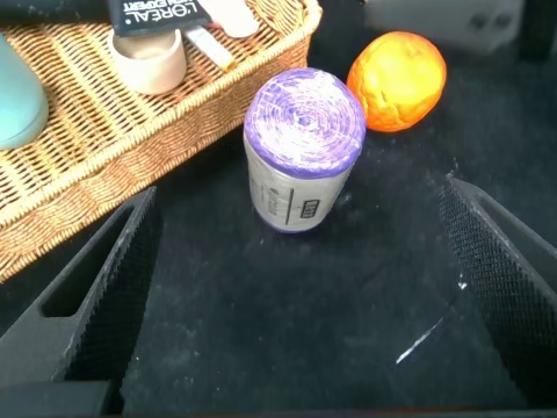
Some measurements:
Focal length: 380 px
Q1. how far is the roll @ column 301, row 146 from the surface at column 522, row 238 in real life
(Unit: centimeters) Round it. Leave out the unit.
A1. 12

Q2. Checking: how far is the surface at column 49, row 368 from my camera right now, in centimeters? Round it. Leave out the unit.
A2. 6

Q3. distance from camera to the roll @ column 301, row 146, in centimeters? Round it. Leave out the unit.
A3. 19

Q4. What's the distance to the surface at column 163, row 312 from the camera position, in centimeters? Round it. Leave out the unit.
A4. 27

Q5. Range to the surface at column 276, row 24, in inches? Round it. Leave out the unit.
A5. 13

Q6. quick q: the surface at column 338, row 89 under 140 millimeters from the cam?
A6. No

